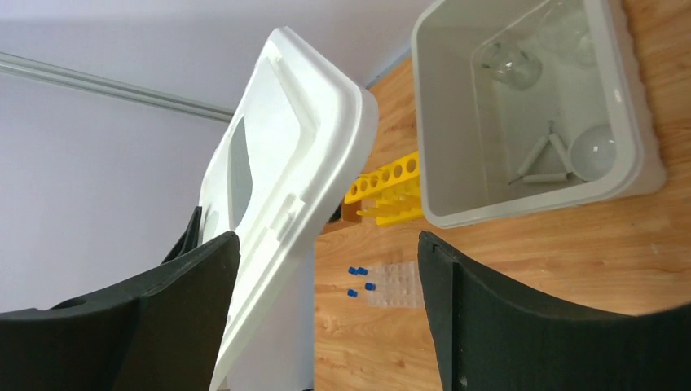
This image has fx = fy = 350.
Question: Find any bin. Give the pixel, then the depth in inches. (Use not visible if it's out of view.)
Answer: <455, 146>, 17.9 inches

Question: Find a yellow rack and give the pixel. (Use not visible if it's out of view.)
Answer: <387, 182>

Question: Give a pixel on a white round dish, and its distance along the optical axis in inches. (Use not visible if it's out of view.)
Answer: <594, 151>, 14.8 inches

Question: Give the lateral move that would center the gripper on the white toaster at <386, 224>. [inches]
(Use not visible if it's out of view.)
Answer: not visible

